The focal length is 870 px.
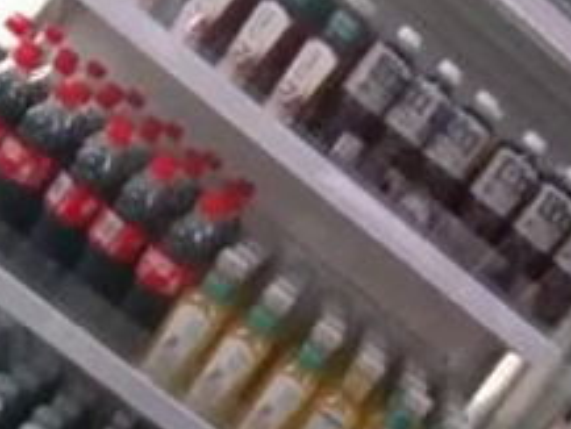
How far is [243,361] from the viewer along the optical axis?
1119 millimetres

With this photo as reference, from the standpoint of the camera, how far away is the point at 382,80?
1152 millimetres

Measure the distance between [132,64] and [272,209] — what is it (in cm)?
31.7

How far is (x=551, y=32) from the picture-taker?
1.186m

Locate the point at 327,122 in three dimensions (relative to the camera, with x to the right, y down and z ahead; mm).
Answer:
(60, -119, 1173)

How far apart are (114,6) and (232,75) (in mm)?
161

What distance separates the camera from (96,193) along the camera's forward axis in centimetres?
114.3

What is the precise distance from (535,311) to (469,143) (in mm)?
245

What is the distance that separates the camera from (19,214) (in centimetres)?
115.9

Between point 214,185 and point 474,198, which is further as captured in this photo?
point 214,185

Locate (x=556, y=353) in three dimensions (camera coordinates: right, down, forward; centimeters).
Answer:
(35.2, 17.9, 108.2)

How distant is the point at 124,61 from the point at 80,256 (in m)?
0.443

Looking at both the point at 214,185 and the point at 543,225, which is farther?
the point at 214,185

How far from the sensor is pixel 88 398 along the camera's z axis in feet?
4.369

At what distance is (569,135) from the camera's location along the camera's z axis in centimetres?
131.2

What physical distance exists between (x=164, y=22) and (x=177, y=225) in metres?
0.264

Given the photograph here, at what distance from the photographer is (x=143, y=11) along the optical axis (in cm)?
113.9

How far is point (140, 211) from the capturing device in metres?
1.135

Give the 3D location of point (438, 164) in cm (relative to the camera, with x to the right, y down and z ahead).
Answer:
(20.3, -6.5, 114.5)

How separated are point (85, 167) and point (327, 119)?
12.20 inches
